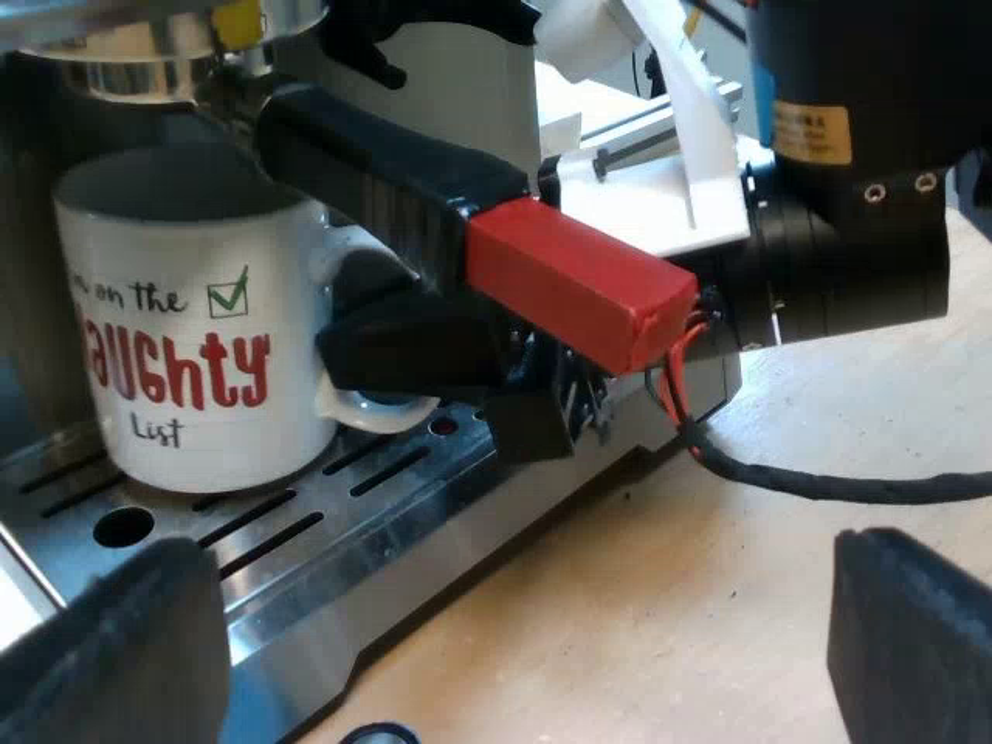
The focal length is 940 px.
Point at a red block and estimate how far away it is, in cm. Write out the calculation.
Pixel: (582, 287)
Edge pixels: (465, 235), (682, 337)
Size in pixels = √((682 - 465)² + (337 - 235)²) = 240 px
Actual size ≈ 5.0 cm
Distance from the camera = focal length × actual size / size in pixels = 940 × 5.0 / 240 = 19.6 cm
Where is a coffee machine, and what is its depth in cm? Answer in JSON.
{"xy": [450, 93], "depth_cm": 39.2}
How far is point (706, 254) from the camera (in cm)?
26.1
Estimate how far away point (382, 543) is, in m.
0.312
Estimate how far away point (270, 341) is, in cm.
28.7
